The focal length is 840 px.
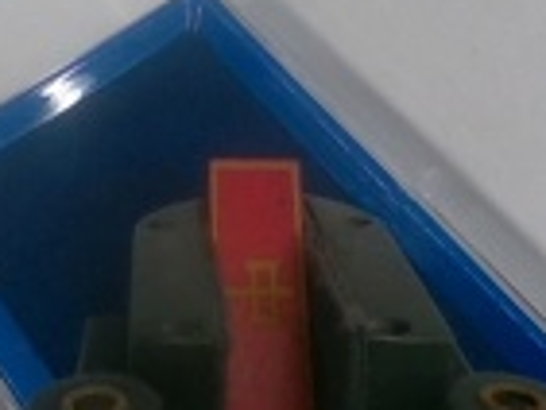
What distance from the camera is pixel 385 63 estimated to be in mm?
200

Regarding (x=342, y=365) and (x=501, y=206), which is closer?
(x=342, y=365)

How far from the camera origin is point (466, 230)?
0.182 metres

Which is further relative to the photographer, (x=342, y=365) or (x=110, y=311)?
(x=110, y=311)

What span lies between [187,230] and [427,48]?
117mm

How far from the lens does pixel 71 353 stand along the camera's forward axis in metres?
0.149

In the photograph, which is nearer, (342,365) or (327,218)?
(342,365)

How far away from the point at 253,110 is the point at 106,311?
0.170 feet

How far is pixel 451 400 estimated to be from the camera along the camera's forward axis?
0.073 m

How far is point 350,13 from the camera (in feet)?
0.676

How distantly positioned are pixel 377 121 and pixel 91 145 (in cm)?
6.5

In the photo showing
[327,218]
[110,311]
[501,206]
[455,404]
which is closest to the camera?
[455,404]

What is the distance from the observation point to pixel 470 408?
0.235 feet

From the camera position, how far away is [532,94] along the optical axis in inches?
7.80

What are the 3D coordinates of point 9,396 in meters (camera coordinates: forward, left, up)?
(0.152, 0.049, -0.036)

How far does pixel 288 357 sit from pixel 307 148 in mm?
84

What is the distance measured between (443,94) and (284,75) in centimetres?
4.2

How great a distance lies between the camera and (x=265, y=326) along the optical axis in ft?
0.305

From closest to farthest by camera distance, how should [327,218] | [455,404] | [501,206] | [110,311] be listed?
1. [455,404]
2. [327,218]
3. [110,311]
4. [501,206]

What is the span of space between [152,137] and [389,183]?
0.048 metres

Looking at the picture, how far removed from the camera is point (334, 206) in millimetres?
110

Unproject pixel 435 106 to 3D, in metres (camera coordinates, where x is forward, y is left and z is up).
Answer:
(0.195, -0.036, 0.022)

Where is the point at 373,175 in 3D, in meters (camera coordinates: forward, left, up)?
(0.166, -0.019, 0.006)
